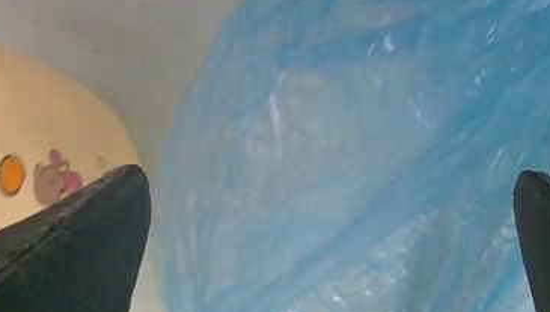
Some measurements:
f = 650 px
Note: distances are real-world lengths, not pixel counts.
**Question:** distance from point x=110, y=231 to point x=422, y=160? Answer in a sentence.
**Answer:** The distance from point x=110, y=231 to point x=422, y=160 is 26.9 cm.

**Question:** distance from point x=338, y=41 to point x=357, y=202? Answer in a sentence.
**Answer:** The distance from point x=338, y=41 to point x=357, y=202 is 10.2 cm.

**Question:** distance from point x=152, y=98 to point x=128, y=159? Answer in a sentence.
**Answer:** The distance from point x=152, y=98 to point x=128, y=159 is 5.3 cm.

**Question:** Say whether point x=357, y=202 is located less than 90 cm from the camera that shot this. Yes or no?
**Answer:** Yes.

**Question:** If you measured from the camera, would point x=110, y=231 or point x=131, y=56 be closer? Answer in a sentence.
**Answer:** Weighing point x=110, y=231 against point x=131, y=56 for camera distance, the nearer is point x=110, y=231.

**Question:** I want to know how far point x=128, y=159 is from the camera. Answer in a sentence.
**Answer:** Measured from the camera, point x=128, y=159 is 43.8 cm away.

**Question:** Estimate the distance between the camera and point x=338, y=41. Answer in a sentence.
**Answer:** Measured from the camera, point x=338, y=41 is 40.3 cm away.

